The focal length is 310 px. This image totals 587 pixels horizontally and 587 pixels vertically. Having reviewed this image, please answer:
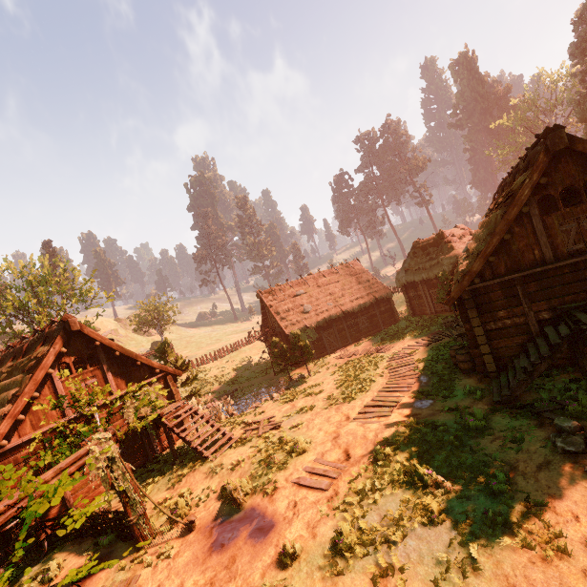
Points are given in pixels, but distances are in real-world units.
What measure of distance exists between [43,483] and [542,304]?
15720mm

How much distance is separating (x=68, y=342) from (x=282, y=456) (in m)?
11.2

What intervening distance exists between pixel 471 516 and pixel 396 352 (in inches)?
519

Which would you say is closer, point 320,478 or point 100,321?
point 320,478

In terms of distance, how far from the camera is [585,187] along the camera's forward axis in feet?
44.6

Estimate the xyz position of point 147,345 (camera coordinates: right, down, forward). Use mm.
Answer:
(-28725, 10170, 60090)

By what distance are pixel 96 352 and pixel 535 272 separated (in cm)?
1921

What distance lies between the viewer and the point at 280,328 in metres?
29.9

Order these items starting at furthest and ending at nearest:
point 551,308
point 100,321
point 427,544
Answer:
point 100,321 > point 551,308 > point 427,544

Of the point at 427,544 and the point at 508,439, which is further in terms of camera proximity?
the point at 508,439

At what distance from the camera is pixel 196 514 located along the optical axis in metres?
9.83

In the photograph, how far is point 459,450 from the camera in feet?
27.1

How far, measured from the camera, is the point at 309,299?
30.8 meters

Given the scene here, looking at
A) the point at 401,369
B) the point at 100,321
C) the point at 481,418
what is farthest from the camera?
the point at 100,321

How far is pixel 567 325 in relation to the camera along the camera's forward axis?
32.5ft

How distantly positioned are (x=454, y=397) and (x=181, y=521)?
10172 millimetres

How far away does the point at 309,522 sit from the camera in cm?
772

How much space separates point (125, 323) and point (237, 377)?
143ft

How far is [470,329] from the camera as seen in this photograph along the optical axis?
1216cm

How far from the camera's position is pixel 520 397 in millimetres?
10087

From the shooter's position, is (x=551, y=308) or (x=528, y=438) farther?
(x=551, y=308)

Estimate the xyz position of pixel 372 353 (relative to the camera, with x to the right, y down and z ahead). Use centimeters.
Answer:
(593, 451, 2281)

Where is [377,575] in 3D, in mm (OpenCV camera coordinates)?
(1601, 5368, 5790)
